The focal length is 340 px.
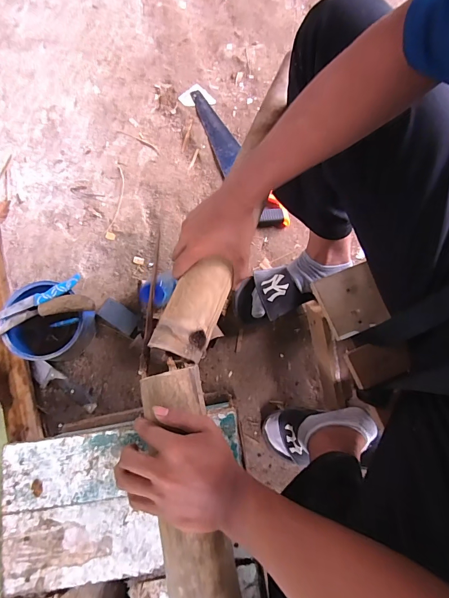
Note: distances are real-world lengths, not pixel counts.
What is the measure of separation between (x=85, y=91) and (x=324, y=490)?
1070mm

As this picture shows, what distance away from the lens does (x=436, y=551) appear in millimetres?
322

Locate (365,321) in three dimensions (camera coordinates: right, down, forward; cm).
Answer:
(22.3, 3.2, 54.9)

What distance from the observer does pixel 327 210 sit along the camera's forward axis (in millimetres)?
586

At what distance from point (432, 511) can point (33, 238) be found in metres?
0.900

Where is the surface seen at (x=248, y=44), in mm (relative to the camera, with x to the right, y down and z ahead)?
(69, -758, 954)

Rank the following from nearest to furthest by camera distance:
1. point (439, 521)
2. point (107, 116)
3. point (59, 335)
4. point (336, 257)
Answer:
point (439, 521), point (336, 257), point (59, 335), point (107, 116)

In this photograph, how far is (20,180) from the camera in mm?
849

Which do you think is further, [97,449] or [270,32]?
[270,32]

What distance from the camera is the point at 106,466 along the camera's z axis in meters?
0.422

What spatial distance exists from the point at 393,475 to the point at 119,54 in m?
1.156

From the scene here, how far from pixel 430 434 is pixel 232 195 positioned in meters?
0.351

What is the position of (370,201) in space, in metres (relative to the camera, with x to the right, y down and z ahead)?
(0.196, -0.135, 0.455)

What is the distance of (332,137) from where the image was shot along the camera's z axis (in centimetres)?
35.2

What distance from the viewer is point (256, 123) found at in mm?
535

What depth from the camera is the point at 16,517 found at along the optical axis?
0.412m

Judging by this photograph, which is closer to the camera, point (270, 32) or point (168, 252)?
point (168, 252)

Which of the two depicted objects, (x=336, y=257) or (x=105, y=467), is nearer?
(x=105, y=467)

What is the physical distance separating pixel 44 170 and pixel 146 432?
787 millimetres

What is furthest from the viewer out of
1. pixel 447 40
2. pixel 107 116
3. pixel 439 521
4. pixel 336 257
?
pixel 107 116

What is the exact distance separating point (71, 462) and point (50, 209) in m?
0.651

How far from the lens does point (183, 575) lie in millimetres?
377

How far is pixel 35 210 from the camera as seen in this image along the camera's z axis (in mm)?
840
